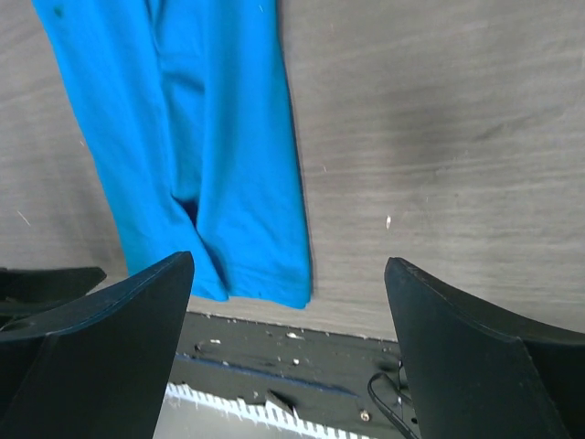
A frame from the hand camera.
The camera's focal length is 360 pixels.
range to the blue cloth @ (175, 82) from gripper tips ... 7.0 in
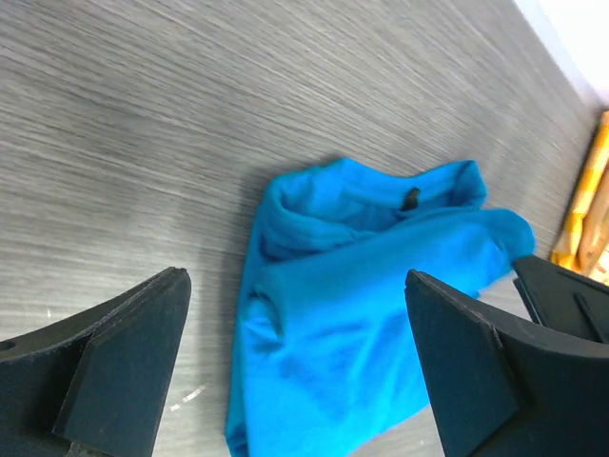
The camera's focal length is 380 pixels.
range to the blue cloth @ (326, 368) from gripper tips ... 3.6 in
